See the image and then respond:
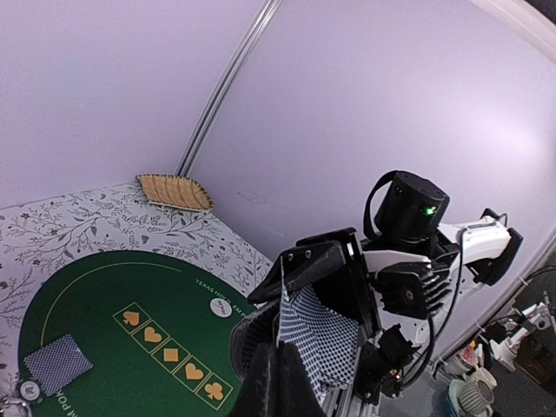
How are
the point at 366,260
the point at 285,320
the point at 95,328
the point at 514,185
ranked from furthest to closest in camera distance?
the point at 514,185
the point at 95,328
the point at 366,260
the point at 285,320

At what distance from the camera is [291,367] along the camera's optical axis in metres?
0.075

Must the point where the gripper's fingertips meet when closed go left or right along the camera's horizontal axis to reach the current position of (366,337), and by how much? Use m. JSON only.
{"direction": "right", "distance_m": 0.073}

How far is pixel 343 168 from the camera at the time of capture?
0.760 metres

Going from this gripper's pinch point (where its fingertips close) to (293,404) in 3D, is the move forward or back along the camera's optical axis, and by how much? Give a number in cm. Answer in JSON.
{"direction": "back", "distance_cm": 3.5}

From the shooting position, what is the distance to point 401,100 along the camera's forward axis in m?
0.669

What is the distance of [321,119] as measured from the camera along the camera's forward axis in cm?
75.7

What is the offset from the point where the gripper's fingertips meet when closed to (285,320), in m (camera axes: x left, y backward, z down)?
(-0.005, -0.054, 0.009)

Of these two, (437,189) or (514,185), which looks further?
(514,185)

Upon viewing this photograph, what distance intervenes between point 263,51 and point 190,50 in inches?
9.14

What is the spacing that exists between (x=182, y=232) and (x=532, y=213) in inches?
36.30

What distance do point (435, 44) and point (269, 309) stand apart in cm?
75.7

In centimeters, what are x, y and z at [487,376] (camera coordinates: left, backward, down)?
(-68.9, -67.6, 55.8)

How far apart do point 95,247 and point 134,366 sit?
260 millimetres

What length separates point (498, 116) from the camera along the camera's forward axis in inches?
22.74

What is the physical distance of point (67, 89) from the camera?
0.423 meters

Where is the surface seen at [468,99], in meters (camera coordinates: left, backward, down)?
(-0.484, -0.601, -0.263)

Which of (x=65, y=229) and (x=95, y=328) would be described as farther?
(x=65, y=229)

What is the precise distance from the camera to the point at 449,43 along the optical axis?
58.8cm

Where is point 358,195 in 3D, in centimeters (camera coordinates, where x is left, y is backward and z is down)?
(-21.8, -75.9, -2.6)

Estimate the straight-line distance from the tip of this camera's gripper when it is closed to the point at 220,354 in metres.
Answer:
0.438

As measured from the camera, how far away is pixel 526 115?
0.545m

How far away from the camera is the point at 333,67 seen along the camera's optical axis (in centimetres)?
71.6

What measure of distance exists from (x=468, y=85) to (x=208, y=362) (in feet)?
2.739

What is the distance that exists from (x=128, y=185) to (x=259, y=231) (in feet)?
1.331

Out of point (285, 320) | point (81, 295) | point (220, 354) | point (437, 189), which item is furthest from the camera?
point (220, 354)

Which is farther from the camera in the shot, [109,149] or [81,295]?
[109,149]
